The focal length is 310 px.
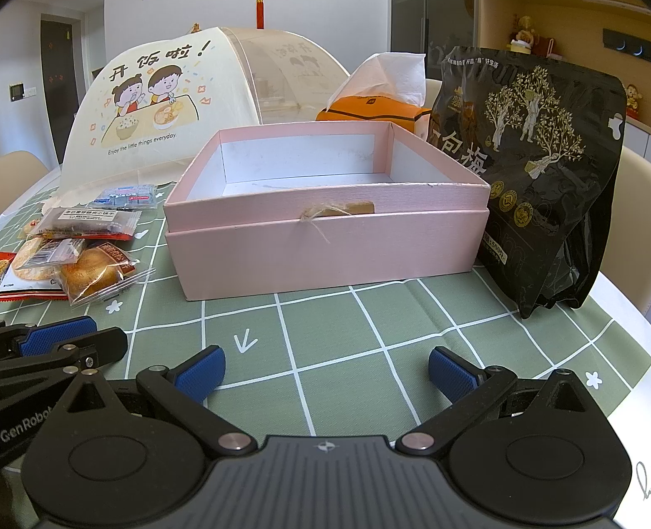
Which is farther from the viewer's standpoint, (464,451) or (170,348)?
(170,348)

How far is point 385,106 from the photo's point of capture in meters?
0.347

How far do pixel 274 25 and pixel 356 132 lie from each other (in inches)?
69.35

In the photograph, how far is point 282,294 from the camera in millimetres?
194

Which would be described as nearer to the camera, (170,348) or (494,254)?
(170,348)

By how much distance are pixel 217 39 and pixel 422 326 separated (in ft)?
1.582

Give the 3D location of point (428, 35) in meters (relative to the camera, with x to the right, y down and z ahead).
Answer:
(0.554, -1.261, 1.291)

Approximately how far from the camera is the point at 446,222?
18.4cm

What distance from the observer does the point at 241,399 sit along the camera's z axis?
0.134 m

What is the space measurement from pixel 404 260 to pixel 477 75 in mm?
180

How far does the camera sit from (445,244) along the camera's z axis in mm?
193

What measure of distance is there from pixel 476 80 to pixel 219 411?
0.994 ft

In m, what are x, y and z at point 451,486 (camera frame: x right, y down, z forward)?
(0.022, 0.039, 0.041)

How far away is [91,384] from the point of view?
0.064m

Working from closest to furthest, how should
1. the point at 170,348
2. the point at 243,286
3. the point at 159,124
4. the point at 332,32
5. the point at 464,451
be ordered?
the point at 464,451 < the point at 170,348 < the point at 243,286 < the point at 159,124 < the point at 332,32

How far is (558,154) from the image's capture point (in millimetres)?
144

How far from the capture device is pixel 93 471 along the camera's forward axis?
3.5 centimetres
